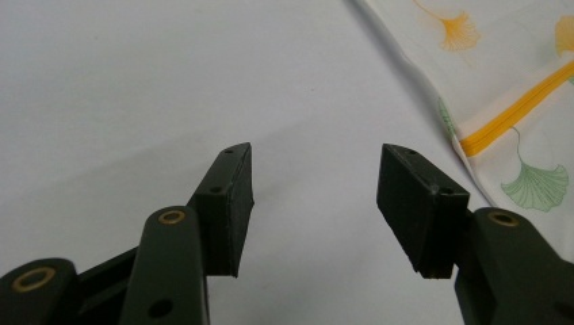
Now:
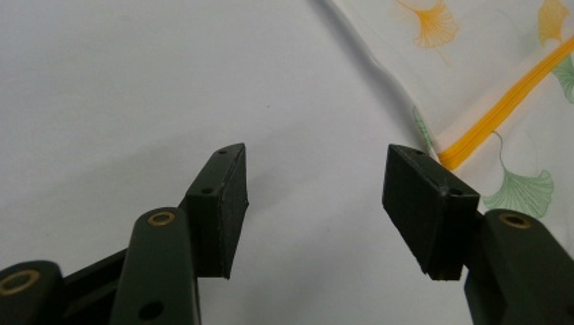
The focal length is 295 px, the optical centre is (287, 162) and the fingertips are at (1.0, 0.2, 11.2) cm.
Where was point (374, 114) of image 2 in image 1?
[402, 103]
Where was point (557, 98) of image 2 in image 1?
[572, 103]
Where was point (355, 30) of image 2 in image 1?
[387, 31]
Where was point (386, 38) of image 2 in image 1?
[414, 40]
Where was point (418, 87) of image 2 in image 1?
[442, 83]
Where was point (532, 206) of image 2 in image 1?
[548, 195]
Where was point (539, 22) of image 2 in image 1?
[556, 35]
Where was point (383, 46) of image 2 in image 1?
[412, 47]
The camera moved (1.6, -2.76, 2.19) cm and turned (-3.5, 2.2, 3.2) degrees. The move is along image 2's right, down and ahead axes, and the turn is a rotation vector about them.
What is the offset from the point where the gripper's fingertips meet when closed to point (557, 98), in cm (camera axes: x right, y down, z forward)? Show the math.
In image 1: (572, 103)
Lens distortion: small
Corrected for the turn = (572, 103) rotated by (3.5, -2.2, -3.2) degrees = (551, 71)
Disparity in y = 71 - 98 = -27 px
Pixels from centre = 71 - 162 = -91 px
Depth = (focal length * move down - pixels from centre * move ahead) / disparity = (295 * (-2.76) - (-91) * 2.19) / (-27) = (-814.2 - (-199.29)) / (-27) = -614.91 / (-27) = 22.8 cm
Right of the camera ≈ 21.1 cm
Down from the camera ≈ -5.0 cm
From the fingertips = (right, down, depth) - fingertips = (21.1, -5.0, 22.8) - (1.0, 0.2, 11.2) = (20.1, -5.2, 11.6) cm
Between the fingers? no
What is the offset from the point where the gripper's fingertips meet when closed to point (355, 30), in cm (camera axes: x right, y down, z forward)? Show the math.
In image 1: (387, 31)
Lens distortion: small
Corrected for the turn = (387, 31) rotated by (3.5, -2.2, -3.2) degrees = (369, 5)
Disparity in y = 5 - 30 = -25 px
Pixels from centre = 5 - 162 = -157 px
Depth = (focal length * move down - pixels from centre * move ahead) / disparity = (295 * (-2.76) - (-157) * 2.19) / (-25) = (-814.2 - (-343.83)) / (-25) = -470.37 / (-25) = 18.8 cm
Right of the camera = (x - centre x) * depth / focal length = (355 - 287) * 18.8 / 295 = 4.3 cm
Down from the camera = (y - centre y) * depth / focal length = (30 - 162) * 18.8 / 295 = -8.4 cm
From the fingertips = (right, down, depth) - fingertips = (4.3, -8.4, 18.8) - (1.0, 0.2, 11.2) = (3.3, -8.6, 7.6) cm
Between the fingers? no
